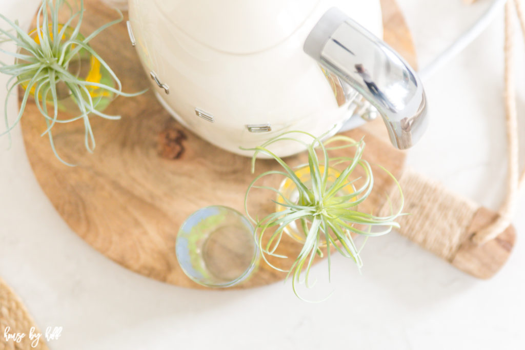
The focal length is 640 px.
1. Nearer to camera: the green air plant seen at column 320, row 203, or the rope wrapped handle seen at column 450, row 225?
That would be the green air plant.
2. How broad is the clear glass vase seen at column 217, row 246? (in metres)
Probably around 0.060 m.
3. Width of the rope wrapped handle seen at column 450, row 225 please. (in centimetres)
I'd say 5.0 cm.
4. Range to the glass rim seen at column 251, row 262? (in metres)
The depth is 0.433 m.
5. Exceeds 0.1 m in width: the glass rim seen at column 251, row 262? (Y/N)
N
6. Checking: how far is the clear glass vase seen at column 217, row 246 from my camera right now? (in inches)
About 18.6 in from the camera.
